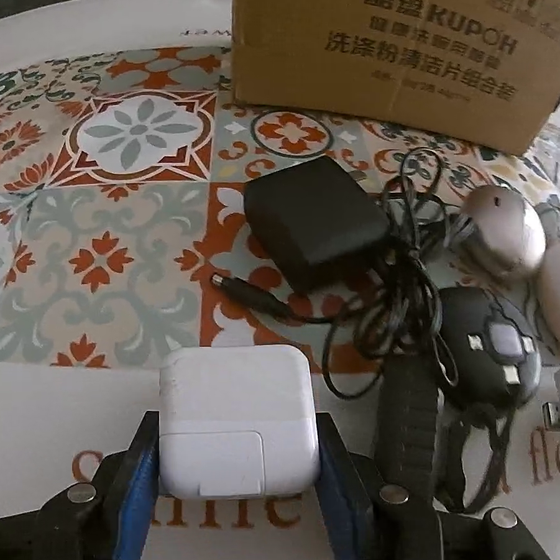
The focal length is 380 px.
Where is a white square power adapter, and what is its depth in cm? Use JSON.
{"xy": [235, 415], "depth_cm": 9.8}
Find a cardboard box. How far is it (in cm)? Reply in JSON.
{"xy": [388, 39], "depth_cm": 15.4}
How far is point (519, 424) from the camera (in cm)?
13.1
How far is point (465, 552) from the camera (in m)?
0.060
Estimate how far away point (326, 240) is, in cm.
13.3
